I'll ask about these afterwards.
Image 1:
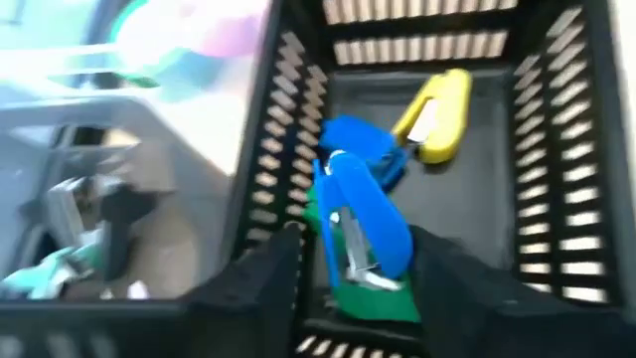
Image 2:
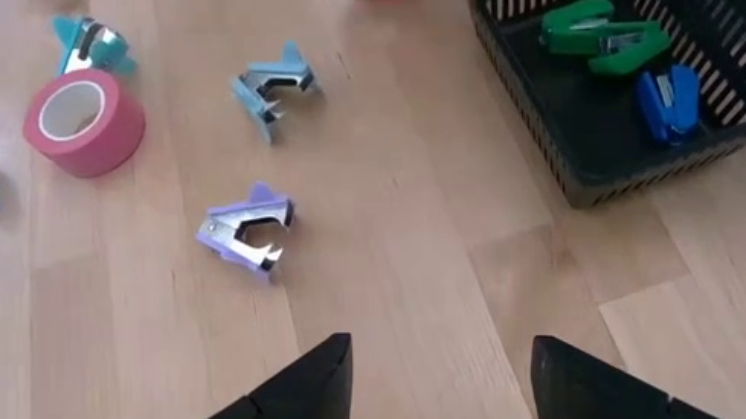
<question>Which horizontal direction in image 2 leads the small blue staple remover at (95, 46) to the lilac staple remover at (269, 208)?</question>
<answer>Right</answer>
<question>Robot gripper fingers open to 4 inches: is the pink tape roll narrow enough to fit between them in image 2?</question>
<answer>Yes</answer>
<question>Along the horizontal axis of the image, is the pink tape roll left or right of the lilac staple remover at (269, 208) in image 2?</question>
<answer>Left</answer>
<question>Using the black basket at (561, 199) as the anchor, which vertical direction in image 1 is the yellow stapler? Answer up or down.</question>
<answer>Up</answer>
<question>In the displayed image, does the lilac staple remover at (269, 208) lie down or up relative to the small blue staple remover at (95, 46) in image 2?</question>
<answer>Down</answer>
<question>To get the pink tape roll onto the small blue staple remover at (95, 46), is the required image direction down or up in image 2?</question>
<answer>Up</answer>
